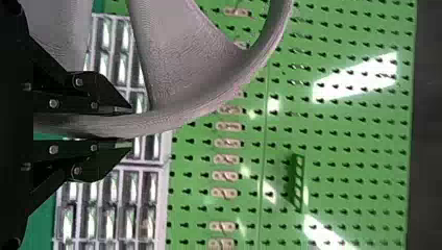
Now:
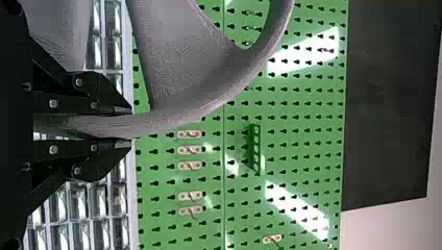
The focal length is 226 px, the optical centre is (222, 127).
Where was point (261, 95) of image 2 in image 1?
[307, 122]
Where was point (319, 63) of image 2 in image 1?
[377, 89]
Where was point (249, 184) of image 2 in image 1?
[288, 221]
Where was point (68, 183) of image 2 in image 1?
[100, 200]
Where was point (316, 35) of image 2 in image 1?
[374, 60]
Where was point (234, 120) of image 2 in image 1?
[275, 147]
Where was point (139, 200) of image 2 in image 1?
[168, 224]
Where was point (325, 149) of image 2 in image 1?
[383, 190]
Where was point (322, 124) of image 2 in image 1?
[380, 160]
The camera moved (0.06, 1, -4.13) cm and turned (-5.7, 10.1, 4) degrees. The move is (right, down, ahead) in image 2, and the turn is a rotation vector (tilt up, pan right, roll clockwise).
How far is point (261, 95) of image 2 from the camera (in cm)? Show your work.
Match in image 1: (307, 122)
Lens distortion: small
With the camera's turn undone = (307, 122) rotated by (5.7, -10.1, -4) degrees = (263, 96)
Disparity in x = 263 - 261 = 2 px, too small to triangulate
Depth ≈ 76.2 cm
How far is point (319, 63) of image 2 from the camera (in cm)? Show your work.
Match in image 1: (377, 89)
Lens distortion: small
With the camera's turn undone = (377, 89) rotated by (5.7, -10.1, -4) degrees = (324, 61)
Disparity in x = 324 - 319 = 5 px, too small to triangulate
Depth ≈ 82.2 cm
